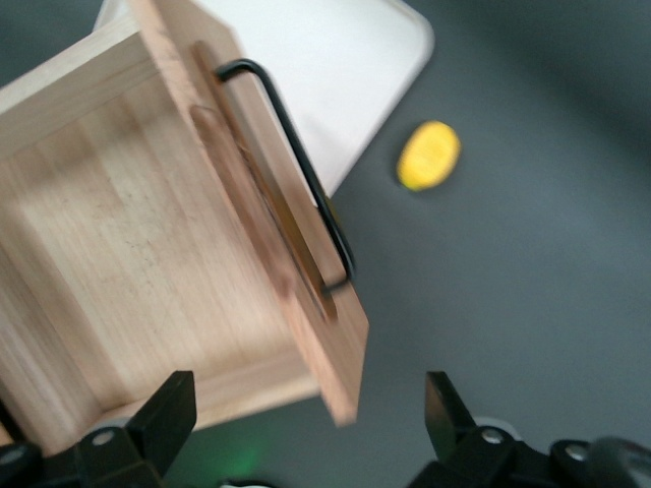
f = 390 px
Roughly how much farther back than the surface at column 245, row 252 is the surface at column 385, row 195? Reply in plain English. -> My estimate is 7.8 inches.
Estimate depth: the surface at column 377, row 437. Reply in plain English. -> Maybe 24.4 inches.
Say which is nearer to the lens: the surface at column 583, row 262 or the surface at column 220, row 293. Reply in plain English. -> Closer: the surface at column 220, row 293
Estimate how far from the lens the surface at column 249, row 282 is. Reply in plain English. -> Somewhere near 12.8 inches.
